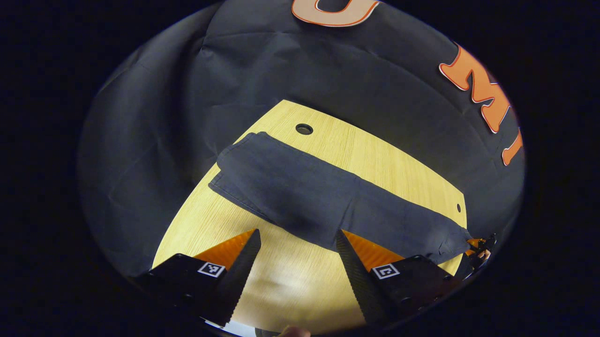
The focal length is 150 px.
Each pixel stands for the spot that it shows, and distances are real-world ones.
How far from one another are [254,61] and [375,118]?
402mm

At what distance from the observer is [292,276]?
0.168 meters

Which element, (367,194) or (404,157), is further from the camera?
(404,157)

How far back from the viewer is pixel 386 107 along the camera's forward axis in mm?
322

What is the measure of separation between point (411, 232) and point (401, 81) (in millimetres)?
406

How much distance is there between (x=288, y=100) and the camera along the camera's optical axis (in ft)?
1.367

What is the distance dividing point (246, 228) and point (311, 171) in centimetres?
16.3

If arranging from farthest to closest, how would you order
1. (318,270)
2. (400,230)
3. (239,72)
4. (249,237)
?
(239,72)
(400,230)
(318,270)
(249,237)

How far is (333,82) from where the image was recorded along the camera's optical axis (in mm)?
326

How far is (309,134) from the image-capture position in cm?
34.3

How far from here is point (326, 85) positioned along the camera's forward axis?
1.120 ft

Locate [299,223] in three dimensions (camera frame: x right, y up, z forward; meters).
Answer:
(0.000, -0.093, 0.219)

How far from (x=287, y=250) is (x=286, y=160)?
180mm

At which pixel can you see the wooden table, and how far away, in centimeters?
[393, 159], 37.3 centimeters

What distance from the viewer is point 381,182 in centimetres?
31.3

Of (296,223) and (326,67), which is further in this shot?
(326,67)

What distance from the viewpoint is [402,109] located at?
0.987 ft

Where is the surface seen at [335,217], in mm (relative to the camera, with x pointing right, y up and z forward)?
(61, -89, 236)
